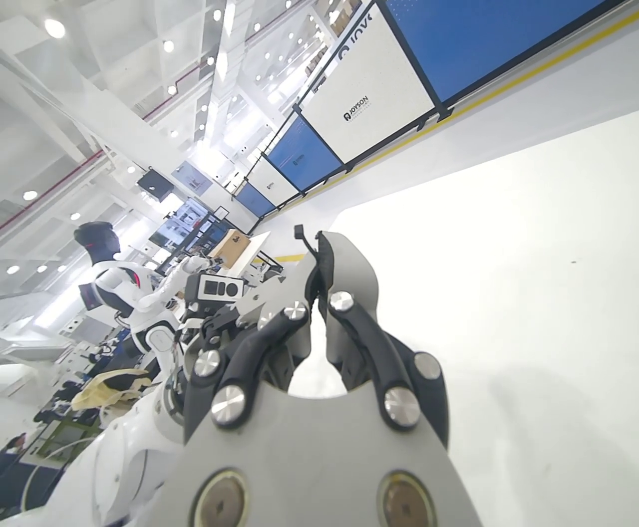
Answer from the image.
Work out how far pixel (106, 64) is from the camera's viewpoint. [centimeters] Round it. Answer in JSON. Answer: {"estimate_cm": 350}
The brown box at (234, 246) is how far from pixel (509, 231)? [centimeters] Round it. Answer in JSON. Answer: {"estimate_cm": 169}
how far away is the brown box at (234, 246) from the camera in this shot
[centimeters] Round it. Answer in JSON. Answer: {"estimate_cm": 171}
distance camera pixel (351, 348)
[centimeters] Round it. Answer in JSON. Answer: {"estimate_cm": 8}
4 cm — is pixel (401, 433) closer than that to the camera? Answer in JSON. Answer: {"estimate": false}
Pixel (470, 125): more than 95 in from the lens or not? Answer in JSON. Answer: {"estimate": false}
